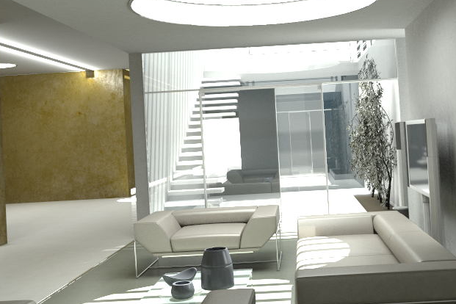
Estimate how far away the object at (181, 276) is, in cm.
535.4
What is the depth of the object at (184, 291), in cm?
496.8
